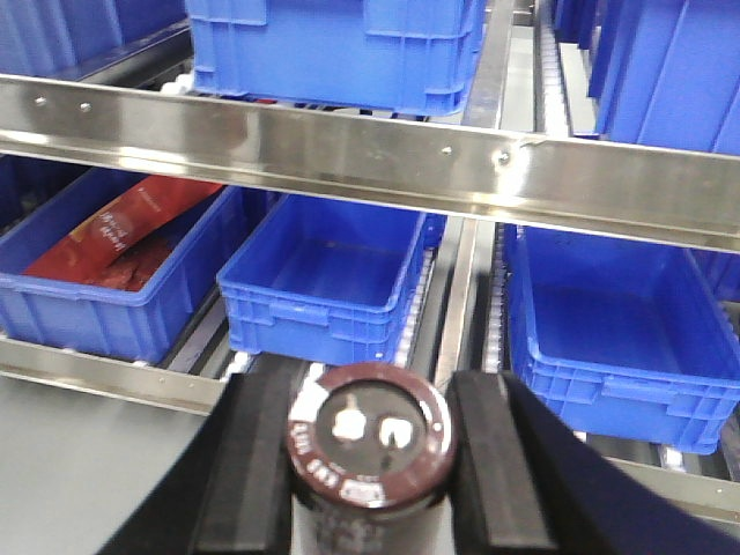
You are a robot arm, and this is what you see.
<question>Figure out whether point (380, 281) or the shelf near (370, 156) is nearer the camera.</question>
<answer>the shelf near (370, 156)</answer>
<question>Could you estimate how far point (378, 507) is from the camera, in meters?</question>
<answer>0.089 meters</answer>
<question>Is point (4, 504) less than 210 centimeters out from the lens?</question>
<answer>yep</answer>
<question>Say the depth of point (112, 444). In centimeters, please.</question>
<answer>120.7 centimeters</answer>
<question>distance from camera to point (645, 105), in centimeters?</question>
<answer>56.0 centimeters</answer>
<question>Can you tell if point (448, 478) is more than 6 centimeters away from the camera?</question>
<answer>yep</answer>
